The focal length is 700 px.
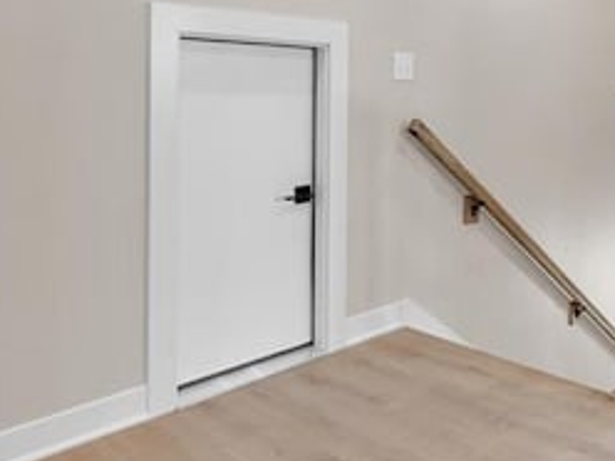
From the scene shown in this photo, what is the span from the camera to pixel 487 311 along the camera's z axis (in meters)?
3.56

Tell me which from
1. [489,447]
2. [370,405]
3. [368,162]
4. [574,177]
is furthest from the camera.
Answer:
[574,177]

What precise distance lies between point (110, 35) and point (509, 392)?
68.5 inches

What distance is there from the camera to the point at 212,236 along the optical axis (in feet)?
8.91

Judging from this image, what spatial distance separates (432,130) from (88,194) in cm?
152

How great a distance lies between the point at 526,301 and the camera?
12.3 feet

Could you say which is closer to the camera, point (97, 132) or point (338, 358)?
point (97, 132)

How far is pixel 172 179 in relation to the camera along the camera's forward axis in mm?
2518

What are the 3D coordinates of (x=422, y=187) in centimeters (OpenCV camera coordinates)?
(54, -20, 321)

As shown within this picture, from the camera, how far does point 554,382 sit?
2.43m

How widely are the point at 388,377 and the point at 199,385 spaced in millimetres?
667

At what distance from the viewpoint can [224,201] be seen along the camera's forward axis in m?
2.73

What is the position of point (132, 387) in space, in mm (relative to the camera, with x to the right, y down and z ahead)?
(-513, 474, 2569)

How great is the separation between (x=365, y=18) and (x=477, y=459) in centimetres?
178

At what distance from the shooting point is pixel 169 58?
7.97ft

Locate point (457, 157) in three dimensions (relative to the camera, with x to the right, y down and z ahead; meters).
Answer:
(0.74, -0.35, 3.37)

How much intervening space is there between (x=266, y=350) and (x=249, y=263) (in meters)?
0.35

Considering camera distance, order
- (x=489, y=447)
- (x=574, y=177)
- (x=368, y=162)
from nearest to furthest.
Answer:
(x=489, y=447)
(x=368, y=162)
(x=574, y=177)

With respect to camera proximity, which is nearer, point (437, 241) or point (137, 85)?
point (137, 85)

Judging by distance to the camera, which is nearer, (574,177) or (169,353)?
(169,353)

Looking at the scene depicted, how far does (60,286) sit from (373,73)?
140 centimetres

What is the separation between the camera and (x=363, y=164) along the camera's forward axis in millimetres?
2989

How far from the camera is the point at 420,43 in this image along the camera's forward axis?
3.12m
